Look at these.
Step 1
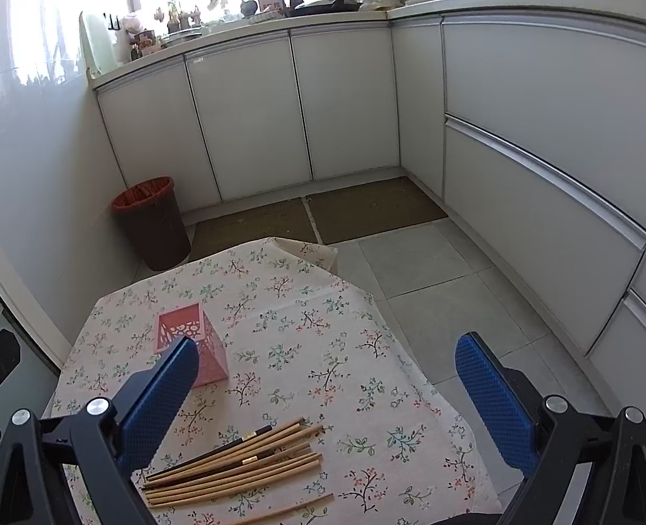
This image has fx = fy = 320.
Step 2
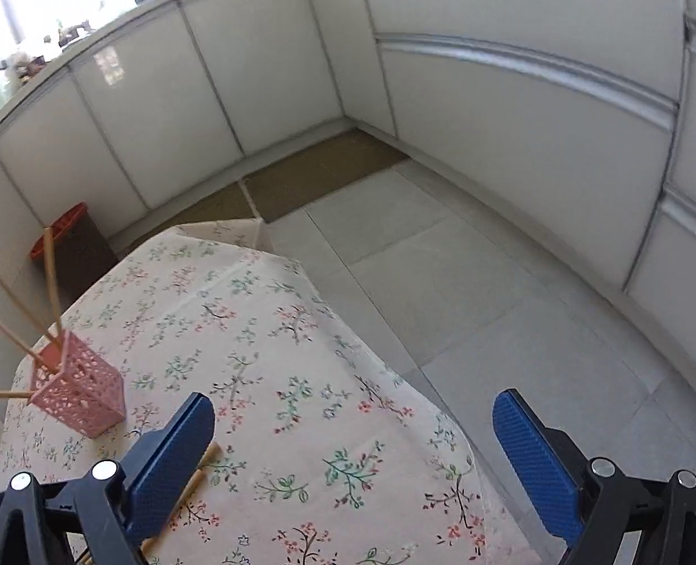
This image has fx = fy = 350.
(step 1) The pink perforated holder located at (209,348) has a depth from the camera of 40.0 centimetres.
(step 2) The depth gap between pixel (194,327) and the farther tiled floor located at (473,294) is 25.6 centimetres.
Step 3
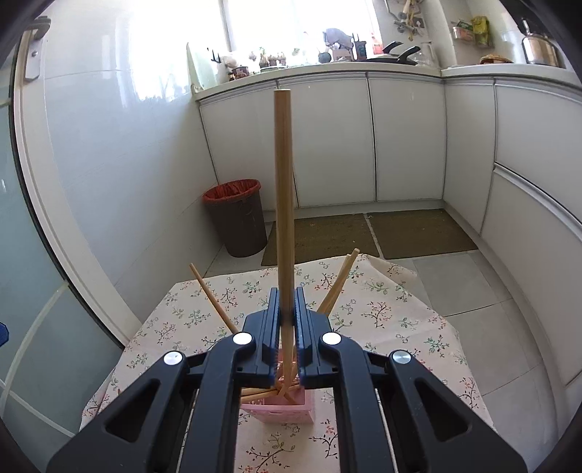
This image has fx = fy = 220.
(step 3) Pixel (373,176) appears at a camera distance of 101.2 centimetres.
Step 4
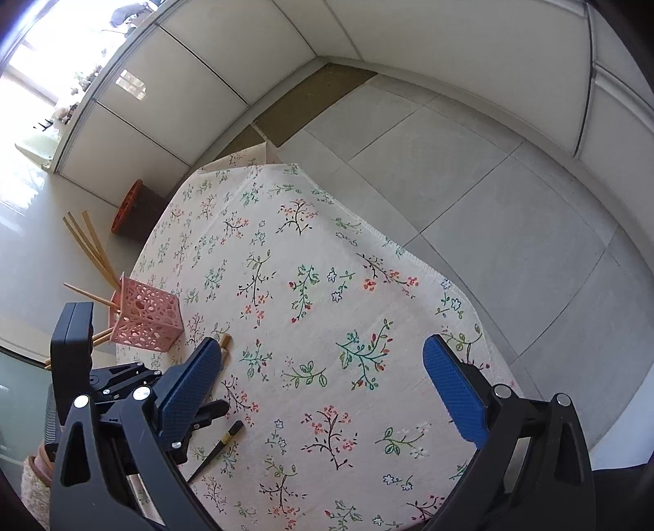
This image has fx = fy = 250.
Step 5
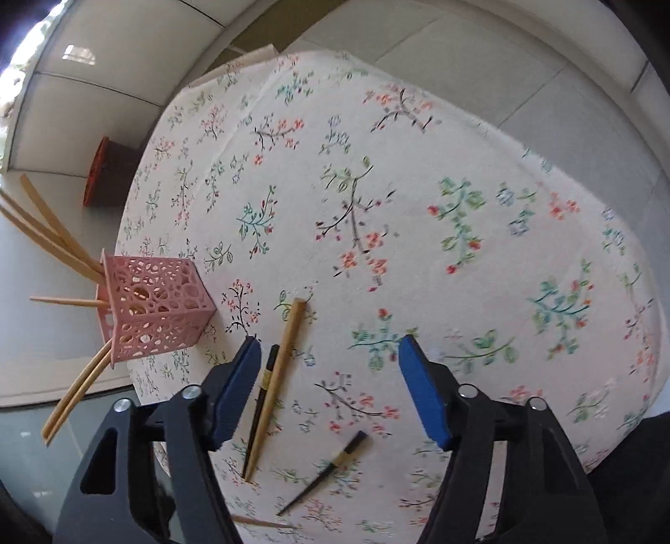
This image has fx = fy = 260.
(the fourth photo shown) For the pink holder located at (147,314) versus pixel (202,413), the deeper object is the pink holder located at (147,314).
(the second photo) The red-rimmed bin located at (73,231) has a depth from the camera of 78.3 centimetres.
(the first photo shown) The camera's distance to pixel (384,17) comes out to 95.0 centimetres.
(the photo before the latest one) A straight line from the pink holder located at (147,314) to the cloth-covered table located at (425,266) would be 33.3 centimetres long.
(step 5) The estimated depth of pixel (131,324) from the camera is 14.8 centimetres.
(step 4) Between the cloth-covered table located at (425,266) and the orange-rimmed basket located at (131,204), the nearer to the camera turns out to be the cloth-covered table.
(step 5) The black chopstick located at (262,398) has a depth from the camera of 19.1 centimetres.
